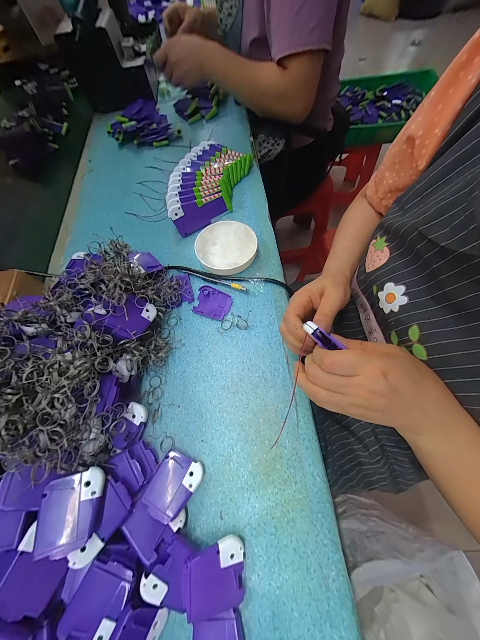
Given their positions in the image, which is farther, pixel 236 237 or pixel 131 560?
pixel 236 237

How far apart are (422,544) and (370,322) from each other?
22.02 inches

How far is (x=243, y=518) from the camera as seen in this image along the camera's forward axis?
0.800ft

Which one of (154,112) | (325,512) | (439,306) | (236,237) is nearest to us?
(439,306)

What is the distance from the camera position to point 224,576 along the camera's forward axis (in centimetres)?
21.1

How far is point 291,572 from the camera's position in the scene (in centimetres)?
22.3

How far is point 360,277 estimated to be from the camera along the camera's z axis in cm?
29.7

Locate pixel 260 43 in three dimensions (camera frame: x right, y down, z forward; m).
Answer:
(0.045, -0.605, 0.463)

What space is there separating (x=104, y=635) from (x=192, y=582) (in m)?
0.082

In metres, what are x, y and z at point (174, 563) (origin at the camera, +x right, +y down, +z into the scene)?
(-0.067, 0.246, 0.214)

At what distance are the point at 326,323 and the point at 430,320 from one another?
3.80 inches

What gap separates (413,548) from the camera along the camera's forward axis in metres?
0.458

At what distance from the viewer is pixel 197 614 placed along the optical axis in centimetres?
19.7

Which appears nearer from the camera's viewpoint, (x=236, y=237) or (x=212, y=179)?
(x=236, y=237)

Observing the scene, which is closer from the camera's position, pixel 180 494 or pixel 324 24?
pixel 180 494

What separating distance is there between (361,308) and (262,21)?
625 mm

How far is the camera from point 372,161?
1047 mm

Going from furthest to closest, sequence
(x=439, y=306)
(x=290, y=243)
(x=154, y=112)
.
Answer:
(x=290, y=243)
(x=154, y=112)
(x=439, y=306)

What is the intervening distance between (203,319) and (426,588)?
0.771 metres

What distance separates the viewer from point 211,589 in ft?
0.670

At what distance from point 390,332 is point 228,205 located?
1.177ft

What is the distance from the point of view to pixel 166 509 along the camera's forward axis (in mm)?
232

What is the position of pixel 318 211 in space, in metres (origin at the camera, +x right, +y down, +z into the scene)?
(0.326, -0.453, 0.881)
